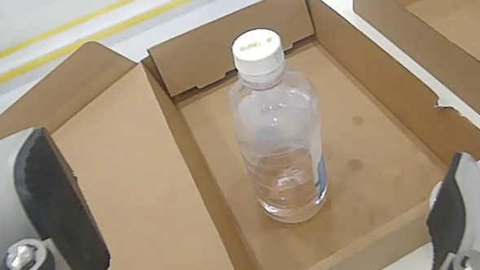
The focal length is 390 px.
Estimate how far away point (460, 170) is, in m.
0.111
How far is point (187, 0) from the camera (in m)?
2.283
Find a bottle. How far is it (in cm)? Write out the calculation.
Location: (279, 145)
Edges: (234, 135), (320, 117)
Span in pixels = √((320 - 234)² + (135 - 117)²) = 88 px
True span ≈ 6.1 cm
Distance from the camera = focal length × true span / span in pixels = 390 × 6.1 / 88 = 27.0 cm
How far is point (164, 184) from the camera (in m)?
0.334
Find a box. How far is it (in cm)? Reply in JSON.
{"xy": [375, 145], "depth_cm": 39.0}
